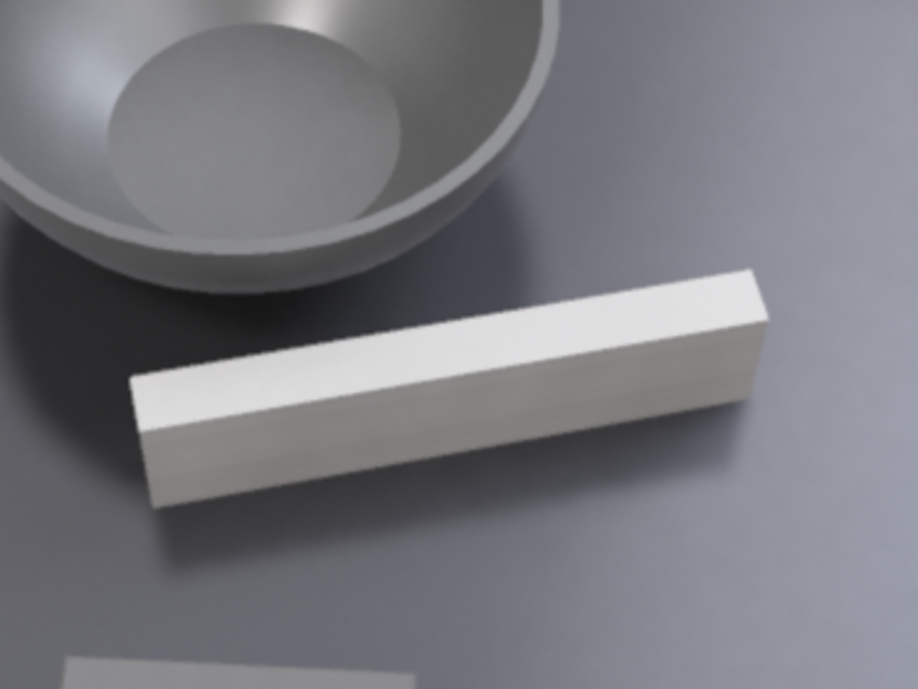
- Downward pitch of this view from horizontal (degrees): 56
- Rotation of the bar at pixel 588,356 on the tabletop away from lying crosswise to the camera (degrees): 13
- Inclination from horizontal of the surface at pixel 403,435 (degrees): 90
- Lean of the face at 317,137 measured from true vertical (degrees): 90
